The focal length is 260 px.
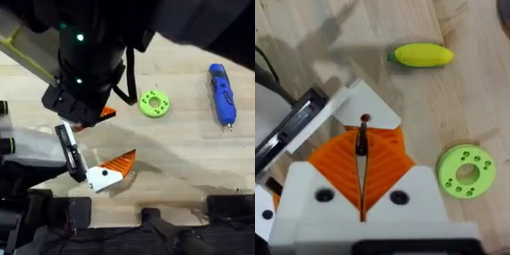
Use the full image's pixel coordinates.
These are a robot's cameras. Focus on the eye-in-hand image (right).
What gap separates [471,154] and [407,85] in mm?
140

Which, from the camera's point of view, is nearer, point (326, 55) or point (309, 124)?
point (309, 124)

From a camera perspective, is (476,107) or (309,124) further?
(476,107)

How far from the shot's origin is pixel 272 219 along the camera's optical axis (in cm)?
22.4

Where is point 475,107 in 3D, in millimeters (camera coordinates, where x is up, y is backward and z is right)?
(30, -407, 138)

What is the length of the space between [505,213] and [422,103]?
9.35 inches

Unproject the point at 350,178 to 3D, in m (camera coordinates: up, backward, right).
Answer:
(-0.025, -0.125, -0.016)

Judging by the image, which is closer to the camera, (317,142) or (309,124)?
(309,124)

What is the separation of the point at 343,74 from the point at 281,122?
193 millimetres

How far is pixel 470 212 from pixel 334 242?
406mm

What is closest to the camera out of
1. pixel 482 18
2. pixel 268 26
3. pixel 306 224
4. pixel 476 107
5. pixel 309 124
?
pixel 306 224

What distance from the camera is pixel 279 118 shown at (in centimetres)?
19.1

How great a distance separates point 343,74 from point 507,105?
9.88 inches

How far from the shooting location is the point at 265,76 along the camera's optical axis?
0.679ft

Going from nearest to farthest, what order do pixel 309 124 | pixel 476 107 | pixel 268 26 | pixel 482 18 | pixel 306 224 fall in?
pixel 306 224 → pixel 309 124 → pixel 268 26 → pixel 482 18 → pixel 476 107

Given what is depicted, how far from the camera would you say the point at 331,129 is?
388 mm

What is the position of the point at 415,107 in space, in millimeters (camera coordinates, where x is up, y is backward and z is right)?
(29, -397, 49)

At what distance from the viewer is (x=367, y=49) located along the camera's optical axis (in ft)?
1.21

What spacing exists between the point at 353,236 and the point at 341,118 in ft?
0.43

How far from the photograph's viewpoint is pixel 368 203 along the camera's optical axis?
11.5 centimetres

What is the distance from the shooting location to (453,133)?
41.4 centimetres

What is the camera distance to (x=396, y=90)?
1.271 feet

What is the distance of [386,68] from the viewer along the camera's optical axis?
1.239 feet
